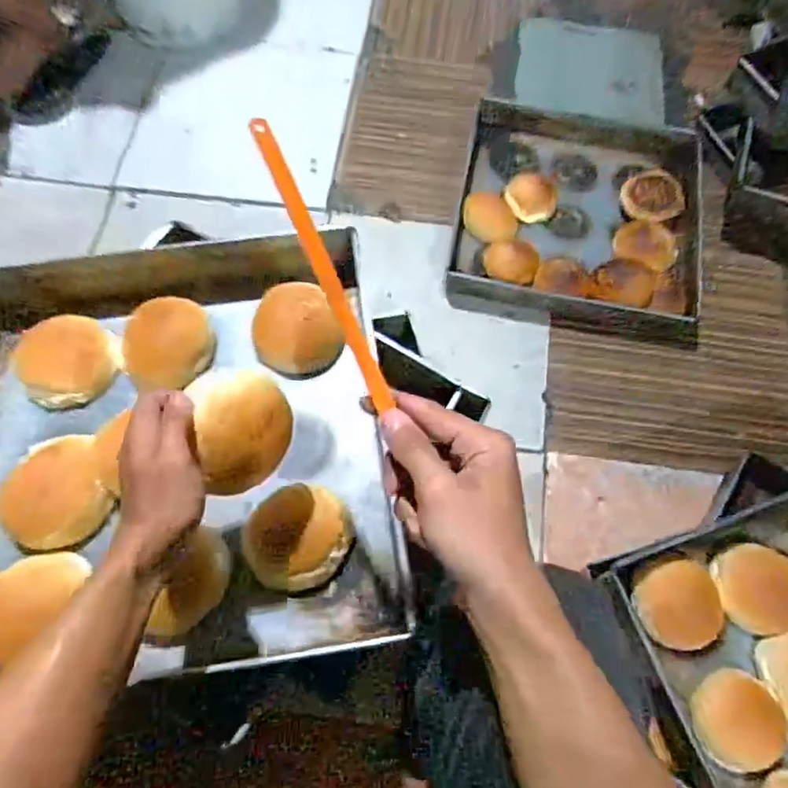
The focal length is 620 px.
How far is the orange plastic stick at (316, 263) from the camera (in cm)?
36.4
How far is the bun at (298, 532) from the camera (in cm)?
57.5
